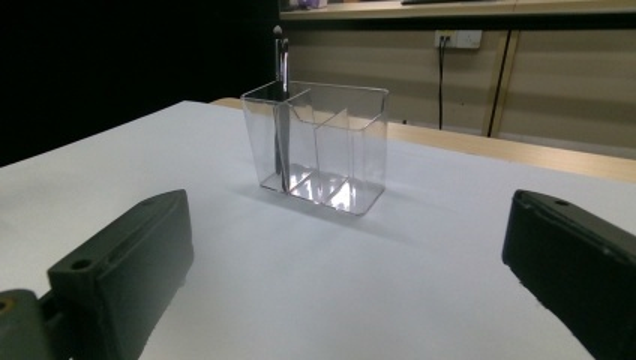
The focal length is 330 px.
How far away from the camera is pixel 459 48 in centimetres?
130.1

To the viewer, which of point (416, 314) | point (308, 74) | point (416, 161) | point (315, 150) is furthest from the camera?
point (308, 74)

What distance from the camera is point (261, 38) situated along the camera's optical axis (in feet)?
4.16

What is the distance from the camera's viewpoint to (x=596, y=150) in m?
1.22

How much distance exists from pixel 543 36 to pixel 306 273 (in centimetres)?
134.8

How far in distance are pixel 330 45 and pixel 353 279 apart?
151.0 cm

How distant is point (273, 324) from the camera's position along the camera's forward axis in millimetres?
209

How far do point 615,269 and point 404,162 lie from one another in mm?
319

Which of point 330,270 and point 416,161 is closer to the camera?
point 330,270

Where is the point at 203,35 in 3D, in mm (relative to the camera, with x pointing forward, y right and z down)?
(1027, -362, -455)

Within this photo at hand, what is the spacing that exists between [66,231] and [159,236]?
1.055 feet

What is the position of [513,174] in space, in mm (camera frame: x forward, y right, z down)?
(333, 202, -4)

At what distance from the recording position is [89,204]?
1.156ft

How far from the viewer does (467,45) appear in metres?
1.27

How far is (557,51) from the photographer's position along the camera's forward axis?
1149 millimetres

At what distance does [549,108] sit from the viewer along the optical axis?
123.7 centimetres

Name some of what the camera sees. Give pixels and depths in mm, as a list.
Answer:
- wall socket [458, 38]: 1276 mm
- pen [281, 105]: 282 mm
- holder [323, 143]: 276 mm

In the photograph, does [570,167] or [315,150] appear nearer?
[315,150]
